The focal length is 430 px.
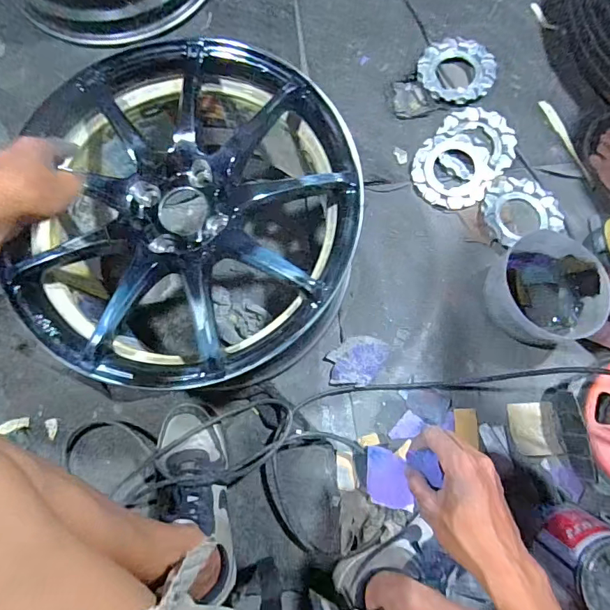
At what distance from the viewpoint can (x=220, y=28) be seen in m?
0.81

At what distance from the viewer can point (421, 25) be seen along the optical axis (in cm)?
78.7

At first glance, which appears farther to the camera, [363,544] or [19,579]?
[363,544]

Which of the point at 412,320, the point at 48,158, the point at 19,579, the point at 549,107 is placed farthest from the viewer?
the point at 549,107

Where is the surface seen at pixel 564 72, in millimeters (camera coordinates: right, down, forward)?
(461, -413, 772)

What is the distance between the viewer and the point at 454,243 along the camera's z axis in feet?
2.36

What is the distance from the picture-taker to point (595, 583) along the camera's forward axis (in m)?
0.51

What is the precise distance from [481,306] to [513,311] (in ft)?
0.26

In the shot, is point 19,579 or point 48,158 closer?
point 19,579

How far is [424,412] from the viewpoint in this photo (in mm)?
666

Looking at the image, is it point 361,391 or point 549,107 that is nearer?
point 361,391

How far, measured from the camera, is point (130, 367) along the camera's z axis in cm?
49.3

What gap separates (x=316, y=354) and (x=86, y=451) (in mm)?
377

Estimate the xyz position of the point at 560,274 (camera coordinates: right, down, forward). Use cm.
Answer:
(39.1, -4.7, 66.5)

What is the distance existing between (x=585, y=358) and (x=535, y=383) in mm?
83

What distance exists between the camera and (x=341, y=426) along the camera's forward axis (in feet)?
2.19

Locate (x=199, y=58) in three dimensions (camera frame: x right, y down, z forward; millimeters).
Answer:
(-128, -299, 527)

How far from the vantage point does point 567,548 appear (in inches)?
21.15

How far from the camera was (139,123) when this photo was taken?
61.5cm

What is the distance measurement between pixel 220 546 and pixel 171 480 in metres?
0.11

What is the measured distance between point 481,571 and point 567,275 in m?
0.48

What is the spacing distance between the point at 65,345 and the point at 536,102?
83.8 centimetres

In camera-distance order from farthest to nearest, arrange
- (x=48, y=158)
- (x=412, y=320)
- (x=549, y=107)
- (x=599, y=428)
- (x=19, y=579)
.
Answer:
(x=549, y=107)
(x=412, y=320)
(x=599, y=428)
(x=48, y=158)
(x=19, y=579)
